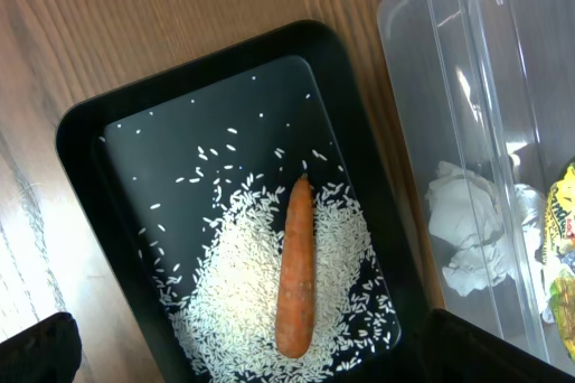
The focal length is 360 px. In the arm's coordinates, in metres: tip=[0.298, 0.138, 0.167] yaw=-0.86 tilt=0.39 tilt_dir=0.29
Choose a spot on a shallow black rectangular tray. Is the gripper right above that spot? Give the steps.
Shallow black rectangular tray: at (386, 379)
Where the gripper would land: (205, 224)
Error right in the image ≈ 0.143 m
Error up in the image ≈ -0.125 m
Image right, in the arm's axes = (cos(yaw), sin(yaw)) = (cos(-0.86), sin(-0.86)) = (0.652, -0.758)
Image up, in the arm's axes = (-sin(yaw), cos(yaw)) = (0.758, 0.652)
Move = error right · image right + error up · image up = 0.143 · (0.652, -0.758) + (-0.125) · (0.758, 0.652) = (-0.002, -0.190) m
Target = tip + move = (0.298, 0.138) + (-0.002, -0.190) = (0.296, -0.052) m
Distance to move = √((-0.002)² + (-0.190)²) = 0.190 m
Lined up (within 0.02 m)? 0.190 ≥ 0.02, so no
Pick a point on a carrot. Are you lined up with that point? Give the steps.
Carrot: at (297, 287)
Where the gripper would land: (205, 224)
Error right in the image ≈ 0.063 m
Error up in the image ≈ -0.042 m
Image right, in the arm's axes = (cos(yaw), sin(yaw)) = (cos(-0.86), sin(-0.86)) = (0.652, -0.758)
Image up, in the arm's axes = (-sin(yaw), cos(yaw)) = (0.758, 0.652)
Move = error right · image right + error up · image up = 0.063 · (0.652, -0.758) + (-0.042) · (0.758, 0.652) = (0.009, -0.075) m
Target = tip + move = (0.298, 0.138) + (0.009, -0.075) = (0.307, 0.063) m
Distance to move = √(0.009² + (-0.075)²) = 0.076 m
Lined up (within 0.02 m)? 0.076 ≥ 0.02, so no
